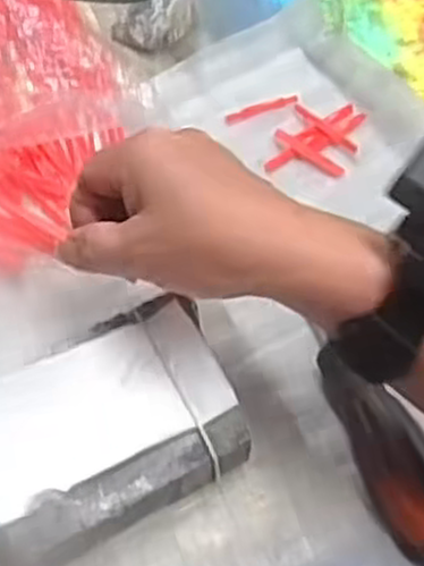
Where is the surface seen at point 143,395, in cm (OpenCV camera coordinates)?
(-3.0, 4.8, 38.6)

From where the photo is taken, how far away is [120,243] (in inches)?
14.07

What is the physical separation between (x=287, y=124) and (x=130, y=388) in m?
0.208

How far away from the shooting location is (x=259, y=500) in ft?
1.345

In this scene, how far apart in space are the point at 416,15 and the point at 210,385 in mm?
318

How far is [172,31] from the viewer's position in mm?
547

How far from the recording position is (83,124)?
467 millimetres

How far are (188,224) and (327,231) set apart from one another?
51 millimetres

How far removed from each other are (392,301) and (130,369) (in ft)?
0.405

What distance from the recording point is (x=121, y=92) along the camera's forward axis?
19.10 inches

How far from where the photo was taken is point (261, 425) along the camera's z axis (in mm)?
425

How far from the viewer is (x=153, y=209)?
1.141 feet

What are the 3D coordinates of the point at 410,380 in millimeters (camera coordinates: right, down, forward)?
(71, 35, 337)

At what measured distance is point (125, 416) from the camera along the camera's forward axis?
1.252 feet

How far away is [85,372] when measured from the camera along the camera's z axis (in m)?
0.385

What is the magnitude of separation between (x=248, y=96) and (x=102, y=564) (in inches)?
11.35

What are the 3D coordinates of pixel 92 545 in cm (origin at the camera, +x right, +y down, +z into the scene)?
(-5.3, 11.5, 39.2)

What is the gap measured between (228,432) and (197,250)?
0.090 meters
